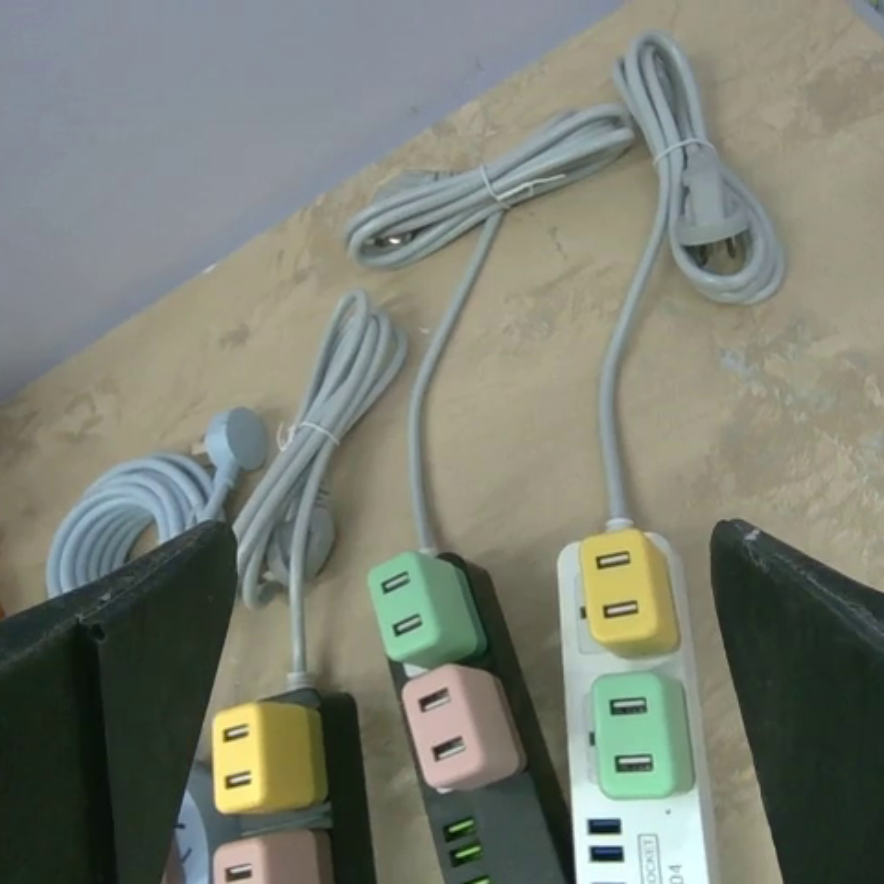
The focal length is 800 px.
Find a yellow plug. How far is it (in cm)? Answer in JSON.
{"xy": [267, 746], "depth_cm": 31.6}
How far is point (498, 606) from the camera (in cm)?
37.2
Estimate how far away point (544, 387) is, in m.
0.415
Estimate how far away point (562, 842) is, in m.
0.308
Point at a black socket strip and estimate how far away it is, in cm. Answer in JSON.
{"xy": [501, 824], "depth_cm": 31.3}
